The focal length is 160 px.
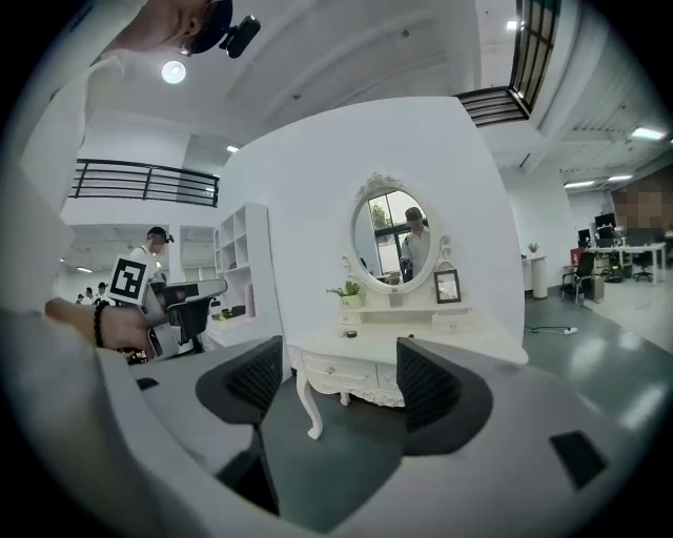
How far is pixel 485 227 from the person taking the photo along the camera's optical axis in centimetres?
62.2

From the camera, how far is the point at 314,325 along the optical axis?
129.4 cm

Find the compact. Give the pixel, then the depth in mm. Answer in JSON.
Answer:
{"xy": [350, 333], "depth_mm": 729}

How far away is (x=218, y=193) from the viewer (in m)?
2.789

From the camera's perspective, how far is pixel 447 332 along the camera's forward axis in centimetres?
54.8

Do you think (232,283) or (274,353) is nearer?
(274,353)

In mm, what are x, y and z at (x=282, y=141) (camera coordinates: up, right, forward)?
(1404, -653, 1509)

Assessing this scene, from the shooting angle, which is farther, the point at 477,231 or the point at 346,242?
the point at 346,242

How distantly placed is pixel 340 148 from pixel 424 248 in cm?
96.3

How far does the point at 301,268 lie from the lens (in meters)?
1.351

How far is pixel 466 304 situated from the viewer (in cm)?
59.3

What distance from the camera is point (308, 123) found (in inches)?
50.31

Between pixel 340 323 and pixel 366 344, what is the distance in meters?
0.306

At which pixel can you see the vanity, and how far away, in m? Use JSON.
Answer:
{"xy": [389, 347], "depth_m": 0.568}

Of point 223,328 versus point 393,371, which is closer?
point 393,371

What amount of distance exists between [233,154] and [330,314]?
336.7cm

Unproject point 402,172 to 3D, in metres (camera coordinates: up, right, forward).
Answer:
(0.538, 0.374, 0.836)

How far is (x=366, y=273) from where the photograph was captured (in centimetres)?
97.0

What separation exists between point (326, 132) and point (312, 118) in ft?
1.204
